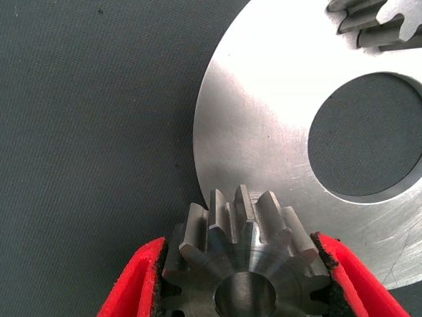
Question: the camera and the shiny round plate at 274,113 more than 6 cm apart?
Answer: Yes.

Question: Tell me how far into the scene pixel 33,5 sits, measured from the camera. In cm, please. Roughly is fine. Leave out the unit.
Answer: 11

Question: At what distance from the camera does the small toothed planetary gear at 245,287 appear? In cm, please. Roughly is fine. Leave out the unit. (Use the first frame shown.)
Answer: 8

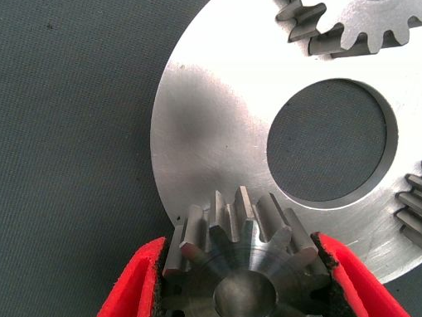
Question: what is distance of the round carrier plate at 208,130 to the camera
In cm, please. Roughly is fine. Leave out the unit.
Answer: 11

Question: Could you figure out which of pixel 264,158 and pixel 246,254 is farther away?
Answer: pixel 264,158

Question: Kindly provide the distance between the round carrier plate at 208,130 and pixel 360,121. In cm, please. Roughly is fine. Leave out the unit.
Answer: 6

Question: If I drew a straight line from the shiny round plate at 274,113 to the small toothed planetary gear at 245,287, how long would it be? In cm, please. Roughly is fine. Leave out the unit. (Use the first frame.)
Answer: 6

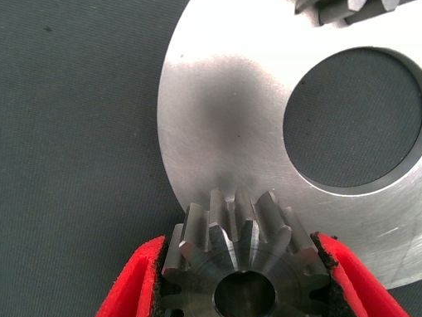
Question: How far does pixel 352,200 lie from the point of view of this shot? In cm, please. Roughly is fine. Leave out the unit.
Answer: 11

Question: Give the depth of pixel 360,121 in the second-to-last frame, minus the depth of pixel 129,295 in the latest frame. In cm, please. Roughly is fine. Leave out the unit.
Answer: 5

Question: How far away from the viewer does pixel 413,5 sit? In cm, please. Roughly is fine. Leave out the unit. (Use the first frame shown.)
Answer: 8

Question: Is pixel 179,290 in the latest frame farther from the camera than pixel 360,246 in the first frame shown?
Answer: No.

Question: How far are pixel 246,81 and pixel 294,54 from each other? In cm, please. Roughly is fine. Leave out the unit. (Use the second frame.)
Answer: 2

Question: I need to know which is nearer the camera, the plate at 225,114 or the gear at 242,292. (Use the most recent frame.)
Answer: gear

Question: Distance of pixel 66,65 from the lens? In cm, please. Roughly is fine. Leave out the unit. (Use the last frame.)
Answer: 11

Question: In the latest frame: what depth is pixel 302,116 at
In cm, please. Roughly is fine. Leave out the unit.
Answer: 11

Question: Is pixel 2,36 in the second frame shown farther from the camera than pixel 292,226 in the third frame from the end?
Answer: Yes.

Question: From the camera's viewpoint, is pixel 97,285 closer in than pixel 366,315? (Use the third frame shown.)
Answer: No.

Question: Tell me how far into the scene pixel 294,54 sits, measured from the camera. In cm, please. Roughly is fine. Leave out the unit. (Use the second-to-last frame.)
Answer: 11

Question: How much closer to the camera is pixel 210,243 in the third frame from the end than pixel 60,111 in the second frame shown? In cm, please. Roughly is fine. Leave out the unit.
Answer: 4

